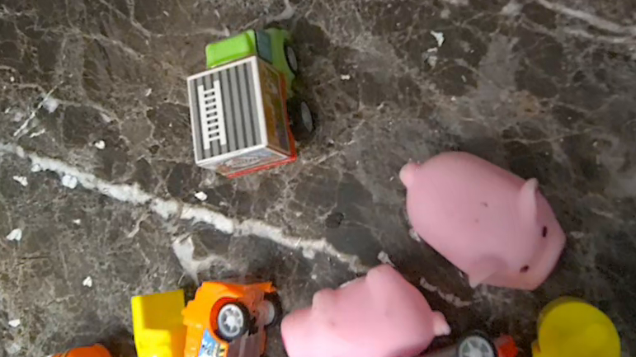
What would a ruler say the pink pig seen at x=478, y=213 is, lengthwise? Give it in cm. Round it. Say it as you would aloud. five centimetres
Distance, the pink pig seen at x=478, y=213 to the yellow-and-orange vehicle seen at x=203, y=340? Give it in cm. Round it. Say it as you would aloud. ten centimetres
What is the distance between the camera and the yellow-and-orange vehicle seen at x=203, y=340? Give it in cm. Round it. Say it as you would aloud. eighteen centimetres
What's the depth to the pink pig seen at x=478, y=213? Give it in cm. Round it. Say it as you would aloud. sixteen centimetres
